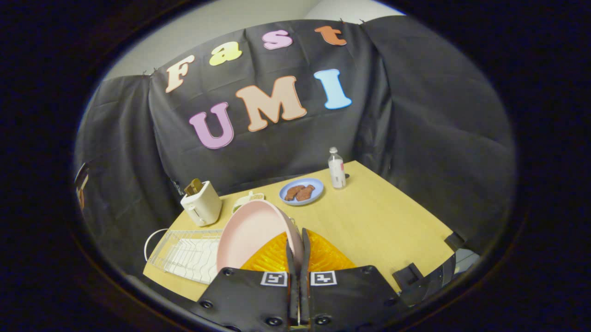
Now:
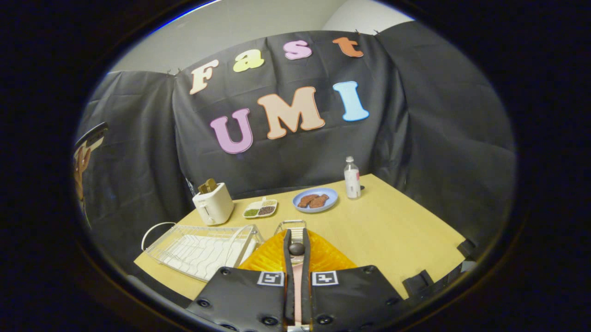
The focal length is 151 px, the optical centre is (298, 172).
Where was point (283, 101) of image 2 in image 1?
[262, 92]
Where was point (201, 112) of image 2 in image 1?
[179, 110]
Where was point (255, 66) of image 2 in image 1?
[232, 58]
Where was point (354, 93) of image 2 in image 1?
[336, 81]
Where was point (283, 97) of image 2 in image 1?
[262, 88]
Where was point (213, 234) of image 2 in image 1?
[207, 237]
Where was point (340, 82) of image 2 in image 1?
[321, 70]
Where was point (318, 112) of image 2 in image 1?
[299, 101]
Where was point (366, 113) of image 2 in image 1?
[349, 101]
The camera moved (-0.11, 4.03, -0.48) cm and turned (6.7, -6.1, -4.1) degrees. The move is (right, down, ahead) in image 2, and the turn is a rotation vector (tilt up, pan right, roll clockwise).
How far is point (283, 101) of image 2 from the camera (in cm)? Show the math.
In image 1: (262, 92)
Lens distortion: too large to triangulate
Estimated depth ≈ 82.1 cm
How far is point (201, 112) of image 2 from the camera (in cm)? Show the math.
In image 1: (179, 110)
Lens distortion: too large to triangulate
Estimated depth ≈ 85.4 cm
